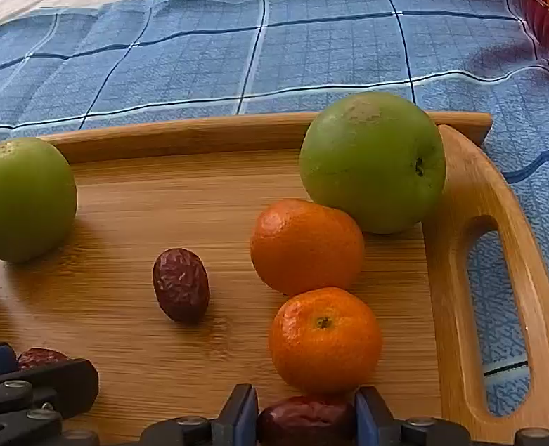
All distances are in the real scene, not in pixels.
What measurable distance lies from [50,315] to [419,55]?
287 millimetres

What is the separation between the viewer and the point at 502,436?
0.451ft

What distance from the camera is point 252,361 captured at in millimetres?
190

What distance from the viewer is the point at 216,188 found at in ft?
0.857

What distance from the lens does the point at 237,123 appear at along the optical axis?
10.80 inches

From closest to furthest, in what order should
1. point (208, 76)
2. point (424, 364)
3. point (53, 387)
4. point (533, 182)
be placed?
point (53, 387) < point (424, 364) < point (533, 182) < point (208, 76)

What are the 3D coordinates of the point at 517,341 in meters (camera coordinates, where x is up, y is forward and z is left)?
(-0.042, 0.173, -0.089)

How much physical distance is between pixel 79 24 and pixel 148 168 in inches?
11.16

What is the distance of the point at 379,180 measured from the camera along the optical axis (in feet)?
0.637

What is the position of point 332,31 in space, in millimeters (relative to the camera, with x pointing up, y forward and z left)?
(148, 385, -43)

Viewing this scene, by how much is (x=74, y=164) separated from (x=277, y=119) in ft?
0.404

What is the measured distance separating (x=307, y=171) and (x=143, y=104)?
0.177 meters

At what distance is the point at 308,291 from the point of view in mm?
175

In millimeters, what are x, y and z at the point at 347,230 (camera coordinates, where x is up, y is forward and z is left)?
(-2, 185, -26)

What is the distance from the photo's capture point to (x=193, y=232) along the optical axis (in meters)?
0.242

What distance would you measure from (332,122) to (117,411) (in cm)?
13.9

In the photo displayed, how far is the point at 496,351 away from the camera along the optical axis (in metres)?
0.172

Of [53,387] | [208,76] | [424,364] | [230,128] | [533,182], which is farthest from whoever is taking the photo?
[208,76]

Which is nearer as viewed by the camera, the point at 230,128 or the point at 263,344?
the point at 263,344

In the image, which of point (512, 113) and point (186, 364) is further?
point (512, 113)

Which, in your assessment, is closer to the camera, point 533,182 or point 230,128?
point 533,182

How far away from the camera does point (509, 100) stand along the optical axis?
0.291 meters

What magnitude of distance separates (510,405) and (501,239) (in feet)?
0.203
